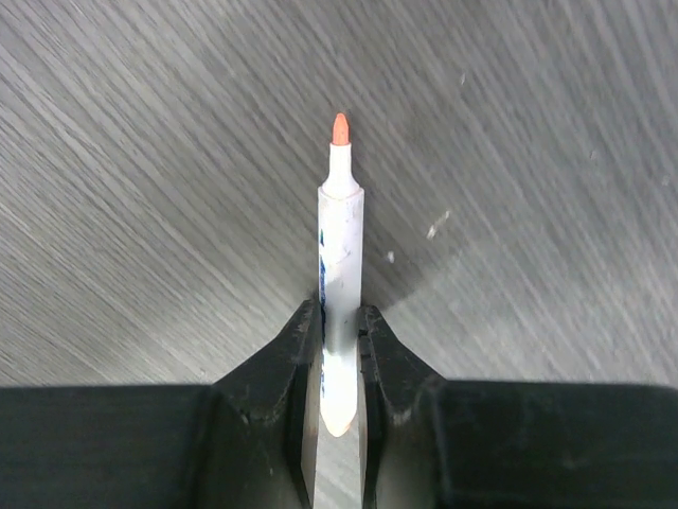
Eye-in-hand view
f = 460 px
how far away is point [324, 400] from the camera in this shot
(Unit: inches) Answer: The z-distance from the camera to point [324, 400] is 6.4 inches.
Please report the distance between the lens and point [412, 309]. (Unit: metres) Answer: From the lens, point [412, 309] is about 0.149 metres away.
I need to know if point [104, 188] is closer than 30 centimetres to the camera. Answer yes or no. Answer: yes
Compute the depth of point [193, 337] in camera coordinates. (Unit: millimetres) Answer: The z-distance from the camera to point [193, 337] is 159 millimetres.
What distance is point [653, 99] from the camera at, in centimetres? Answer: The camera sees point [653, 99] at a depth of 11.4 centimetres.
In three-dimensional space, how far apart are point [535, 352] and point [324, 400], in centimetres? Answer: Point [324, 400] lies at a distance from point [535, 352] of about 7.5 centimetres.
